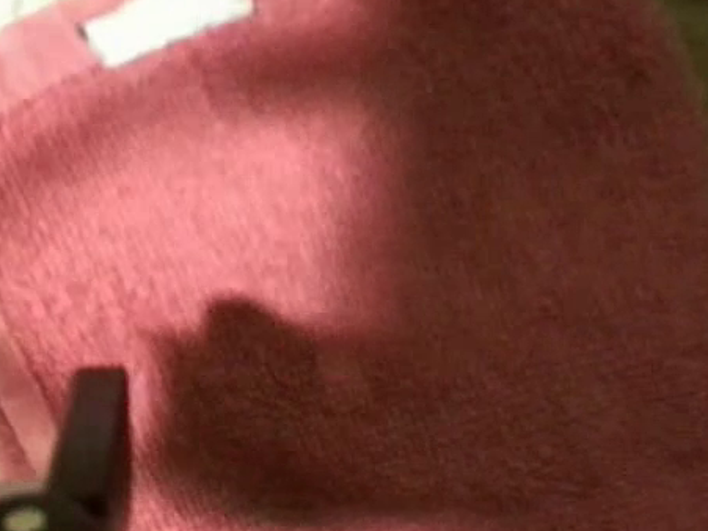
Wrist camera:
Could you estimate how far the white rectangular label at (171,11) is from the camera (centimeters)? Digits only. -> 20.1
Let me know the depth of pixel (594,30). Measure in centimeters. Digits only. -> 20.9
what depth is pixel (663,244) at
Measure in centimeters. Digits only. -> 21.9
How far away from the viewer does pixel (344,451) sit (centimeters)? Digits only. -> 22.6
